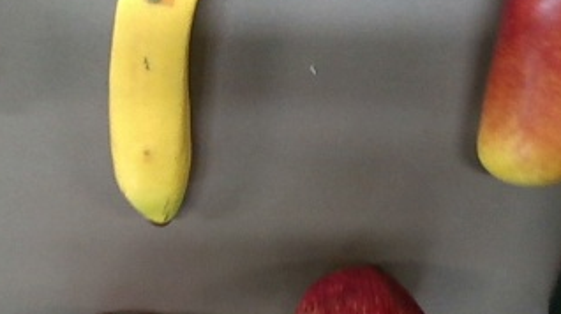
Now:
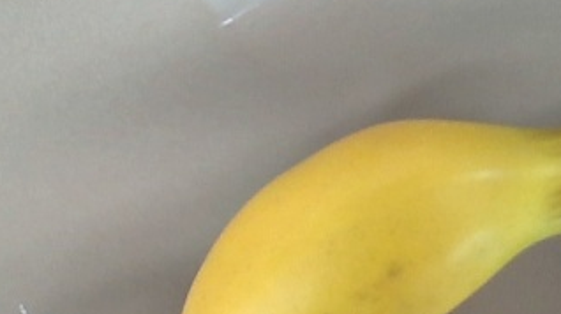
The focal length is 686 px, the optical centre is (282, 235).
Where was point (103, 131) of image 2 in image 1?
out of view
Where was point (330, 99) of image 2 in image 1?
out of view
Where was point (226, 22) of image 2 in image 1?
out of view
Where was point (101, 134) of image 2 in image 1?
out of view
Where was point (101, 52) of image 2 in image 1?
out of view
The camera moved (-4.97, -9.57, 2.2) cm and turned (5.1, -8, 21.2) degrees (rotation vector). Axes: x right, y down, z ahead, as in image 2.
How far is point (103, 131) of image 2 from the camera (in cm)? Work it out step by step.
In image 1: out of view, so can't triangulate
Depth ≈ 25.8 cm
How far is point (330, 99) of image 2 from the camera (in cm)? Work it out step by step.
In image 1: out of view, so can't triangulate
Depth ≈ 25.0 cm
